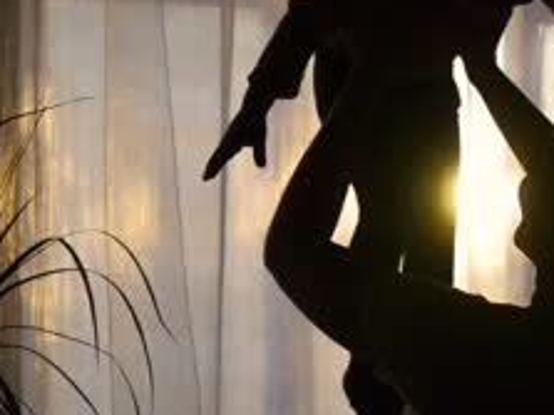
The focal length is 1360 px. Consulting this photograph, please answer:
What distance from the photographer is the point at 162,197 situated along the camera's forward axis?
249cm

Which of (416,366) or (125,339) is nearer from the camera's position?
(416,366)

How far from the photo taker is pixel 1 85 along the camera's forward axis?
243 cm

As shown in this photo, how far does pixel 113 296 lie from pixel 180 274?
5.1 inches

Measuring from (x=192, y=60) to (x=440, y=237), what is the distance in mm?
1468

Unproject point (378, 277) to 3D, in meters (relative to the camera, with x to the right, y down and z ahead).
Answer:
(0.07, 0.05, 0.97)

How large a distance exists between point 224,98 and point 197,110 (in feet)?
0.18

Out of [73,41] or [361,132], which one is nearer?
[361,132]

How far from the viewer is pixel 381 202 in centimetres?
110

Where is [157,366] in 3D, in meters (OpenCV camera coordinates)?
(-0.22, 0.29, 2.48)

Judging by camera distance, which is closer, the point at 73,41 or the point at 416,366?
the point at 416,366

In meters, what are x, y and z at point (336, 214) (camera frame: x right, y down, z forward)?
(0.04, 0.01, 0.99)

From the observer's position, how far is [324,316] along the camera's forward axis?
98 cm

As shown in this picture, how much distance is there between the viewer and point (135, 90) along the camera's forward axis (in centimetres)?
248

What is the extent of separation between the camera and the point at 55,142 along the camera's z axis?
2457 mm

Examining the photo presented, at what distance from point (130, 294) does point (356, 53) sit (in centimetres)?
149

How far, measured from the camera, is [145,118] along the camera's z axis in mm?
2480

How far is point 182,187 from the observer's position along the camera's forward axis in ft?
8.30

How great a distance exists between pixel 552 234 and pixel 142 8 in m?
1.63

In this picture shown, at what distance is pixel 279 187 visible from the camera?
8.41 ft

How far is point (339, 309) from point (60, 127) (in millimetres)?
1569
